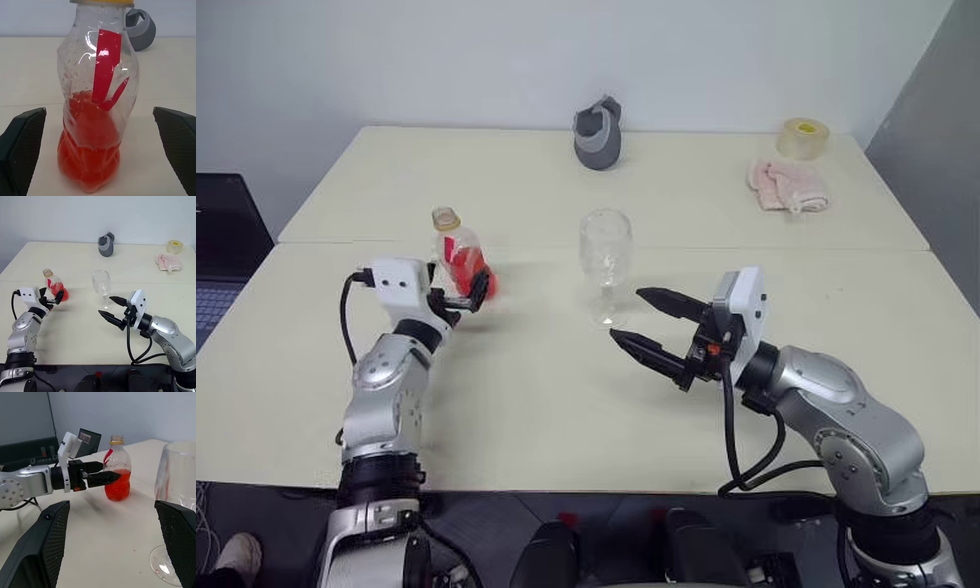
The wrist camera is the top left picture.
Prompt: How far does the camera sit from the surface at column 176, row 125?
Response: Maybe 8.1 cm.

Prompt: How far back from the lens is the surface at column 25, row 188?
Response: Around 6.6 cm.

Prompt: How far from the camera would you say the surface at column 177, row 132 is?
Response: The surface at column 177, row 132 sits about 7.9 cm away.

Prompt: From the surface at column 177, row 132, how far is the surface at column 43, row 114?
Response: I get 7.5 cm.

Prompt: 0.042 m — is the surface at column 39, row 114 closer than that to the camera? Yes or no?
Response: No.

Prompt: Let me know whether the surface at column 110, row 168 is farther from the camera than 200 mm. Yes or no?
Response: No.

